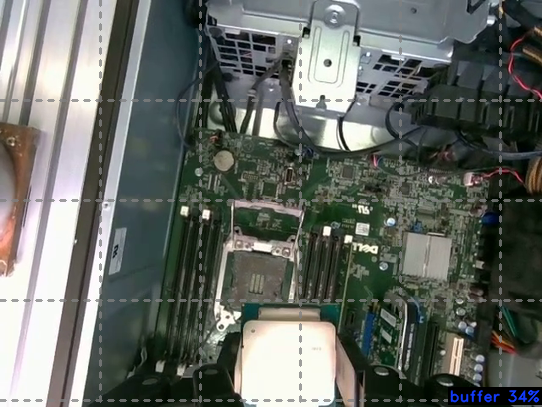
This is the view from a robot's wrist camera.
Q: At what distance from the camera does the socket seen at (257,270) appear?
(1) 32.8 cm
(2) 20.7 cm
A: 1
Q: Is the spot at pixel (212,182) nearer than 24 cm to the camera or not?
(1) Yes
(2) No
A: 2
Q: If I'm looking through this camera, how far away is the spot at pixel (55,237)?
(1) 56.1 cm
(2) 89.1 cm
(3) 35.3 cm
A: 3
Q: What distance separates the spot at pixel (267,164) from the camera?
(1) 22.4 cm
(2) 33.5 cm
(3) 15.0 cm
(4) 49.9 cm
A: 2
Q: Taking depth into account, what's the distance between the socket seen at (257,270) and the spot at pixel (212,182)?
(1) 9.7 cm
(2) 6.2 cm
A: 1
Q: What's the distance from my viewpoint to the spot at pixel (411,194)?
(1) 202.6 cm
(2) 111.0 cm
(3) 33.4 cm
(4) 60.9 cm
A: 3
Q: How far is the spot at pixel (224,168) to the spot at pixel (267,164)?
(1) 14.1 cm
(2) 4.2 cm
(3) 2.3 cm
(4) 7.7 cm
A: 2
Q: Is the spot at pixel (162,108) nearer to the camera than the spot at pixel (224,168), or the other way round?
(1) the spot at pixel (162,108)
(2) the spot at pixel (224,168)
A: 1
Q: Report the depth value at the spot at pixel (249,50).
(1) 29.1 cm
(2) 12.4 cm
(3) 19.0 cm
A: 1
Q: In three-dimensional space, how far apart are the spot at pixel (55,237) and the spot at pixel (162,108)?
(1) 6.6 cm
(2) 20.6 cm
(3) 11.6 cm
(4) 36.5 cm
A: 2
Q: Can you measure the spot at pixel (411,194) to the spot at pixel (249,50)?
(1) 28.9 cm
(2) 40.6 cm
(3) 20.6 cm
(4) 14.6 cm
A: 3
